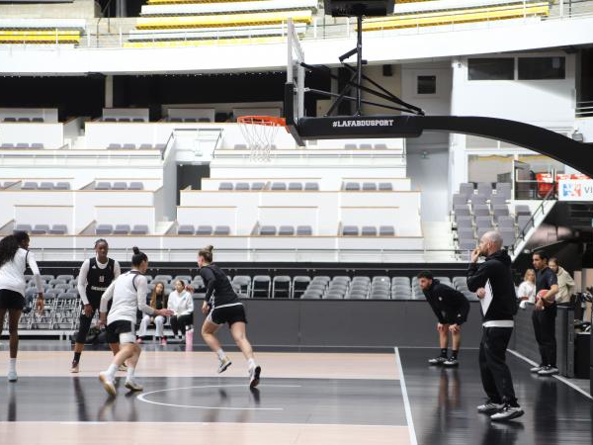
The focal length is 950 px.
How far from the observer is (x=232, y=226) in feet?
100

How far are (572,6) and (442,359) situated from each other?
897 inches

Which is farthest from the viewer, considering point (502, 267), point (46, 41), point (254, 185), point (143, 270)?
point (46, 41)

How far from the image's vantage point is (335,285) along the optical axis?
76.9 feet

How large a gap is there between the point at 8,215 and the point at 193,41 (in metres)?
12.4

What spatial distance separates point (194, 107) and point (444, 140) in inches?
454

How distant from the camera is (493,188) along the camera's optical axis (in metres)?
33.1

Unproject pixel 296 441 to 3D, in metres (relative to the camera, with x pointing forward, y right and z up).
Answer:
(8.44, 0.00, -1.95)

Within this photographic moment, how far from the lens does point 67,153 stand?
115 ft

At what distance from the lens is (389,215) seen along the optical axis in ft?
98.5

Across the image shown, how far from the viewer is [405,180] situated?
1263 inches

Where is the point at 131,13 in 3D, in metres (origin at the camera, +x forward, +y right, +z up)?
(45.93, -7.97, 10.12)

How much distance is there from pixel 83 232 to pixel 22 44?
14535mm

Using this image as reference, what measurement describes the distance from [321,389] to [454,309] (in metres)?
4.24

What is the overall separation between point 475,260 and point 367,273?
16.9 m

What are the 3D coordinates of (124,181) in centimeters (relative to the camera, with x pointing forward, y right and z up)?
(3405, -619, 147)

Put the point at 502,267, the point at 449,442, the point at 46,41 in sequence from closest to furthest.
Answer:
the point at 449,442
the point at 502,267
the point at 46,41

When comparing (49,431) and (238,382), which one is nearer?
(49,431)

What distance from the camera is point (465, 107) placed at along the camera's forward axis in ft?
116

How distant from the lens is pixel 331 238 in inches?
1110

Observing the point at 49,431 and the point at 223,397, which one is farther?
the point at 223,397

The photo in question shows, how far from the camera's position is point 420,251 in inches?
1076

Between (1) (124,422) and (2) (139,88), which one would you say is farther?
(2) (139,88)
